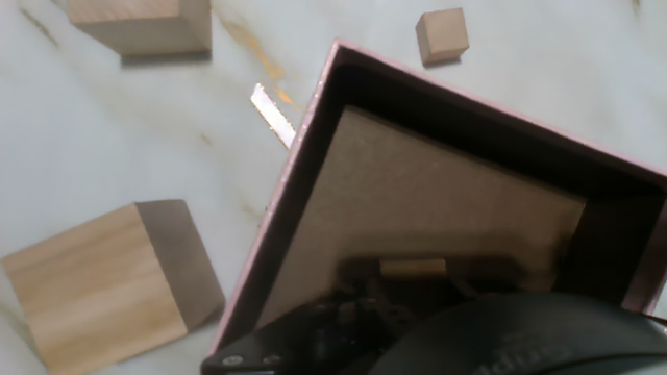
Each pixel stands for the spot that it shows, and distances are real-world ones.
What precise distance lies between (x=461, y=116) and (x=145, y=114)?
0.529 feet

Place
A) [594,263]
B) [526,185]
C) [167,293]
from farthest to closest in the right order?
[526,185]
[594,263]
[167,293]

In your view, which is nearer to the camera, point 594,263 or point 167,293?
point 167,293

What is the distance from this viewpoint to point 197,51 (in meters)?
0.245

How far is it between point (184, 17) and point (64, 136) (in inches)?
3.94

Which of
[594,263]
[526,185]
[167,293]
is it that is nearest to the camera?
[167,293]

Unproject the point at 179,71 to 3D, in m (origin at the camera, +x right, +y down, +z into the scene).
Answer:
(-0.084, -0.062, 0.247)

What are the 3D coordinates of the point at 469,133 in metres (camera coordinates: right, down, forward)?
(0.058, -0.025, 0.212)

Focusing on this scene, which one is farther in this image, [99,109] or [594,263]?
[99,109]

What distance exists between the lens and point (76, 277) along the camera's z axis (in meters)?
0.192

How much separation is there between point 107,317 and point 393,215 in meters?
0.136

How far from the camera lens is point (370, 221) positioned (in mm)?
241

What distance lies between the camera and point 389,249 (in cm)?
24.0

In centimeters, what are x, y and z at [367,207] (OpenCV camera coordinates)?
(1.4, 0.9, 24.0)

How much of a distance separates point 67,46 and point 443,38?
0.634 feet

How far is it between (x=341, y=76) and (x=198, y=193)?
104mm

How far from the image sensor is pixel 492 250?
0.240 metres

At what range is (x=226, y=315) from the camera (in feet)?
0.547

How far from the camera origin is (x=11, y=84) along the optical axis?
0.248m

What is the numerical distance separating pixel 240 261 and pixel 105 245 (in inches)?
2.83

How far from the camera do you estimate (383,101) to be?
8.47 inches

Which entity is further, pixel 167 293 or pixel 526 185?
pixel 526 185

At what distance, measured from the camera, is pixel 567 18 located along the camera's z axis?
0.245 meters
